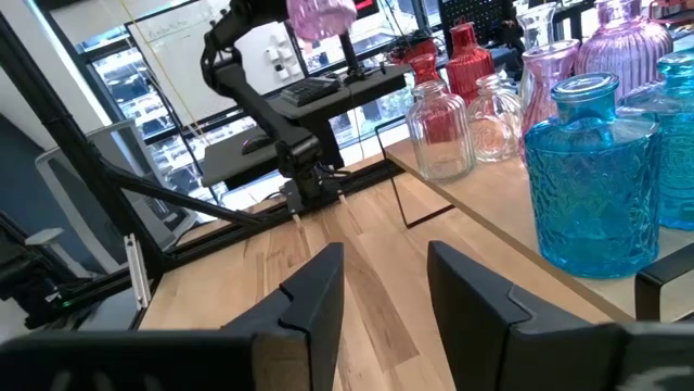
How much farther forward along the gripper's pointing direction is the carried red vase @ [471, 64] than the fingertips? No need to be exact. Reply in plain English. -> The axial distance from the jaws to the carried red vase @ [471, 64] is 38 centimeters.
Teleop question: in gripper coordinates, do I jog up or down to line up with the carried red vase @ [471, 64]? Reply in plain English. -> For pointing at the carried red vase @ [471, 64], the required vertical shift in the gripper's own frame is up.
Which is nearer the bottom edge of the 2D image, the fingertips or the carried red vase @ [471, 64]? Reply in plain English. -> The fingertips are nearer the bottom of the 2D image than the carried red vase @ [471, 64].
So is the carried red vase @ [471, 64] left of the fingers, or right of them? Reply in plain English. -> With the gripper as reference, the carried red vase @ [471, 64] sits to the right.
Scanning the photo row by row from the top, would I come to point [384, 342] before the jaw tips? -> No.
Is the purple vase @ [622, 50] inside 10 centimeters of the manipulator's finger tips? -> No
